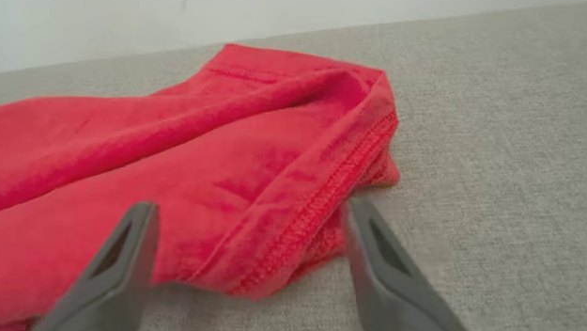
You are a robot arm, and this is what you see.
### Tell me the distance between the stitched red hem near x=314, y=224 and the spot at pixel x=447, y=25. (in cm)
Around 25 cm.

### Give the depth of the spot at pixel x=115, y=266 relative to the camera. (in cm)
Around 9 cm.

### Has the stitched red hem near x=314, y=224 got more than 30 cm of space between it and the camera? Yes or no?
No.

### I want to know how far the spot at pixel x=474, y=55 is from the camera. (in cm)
Around 28 cm.

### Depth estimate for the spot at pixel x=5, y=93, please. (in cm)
Around 31 cm.

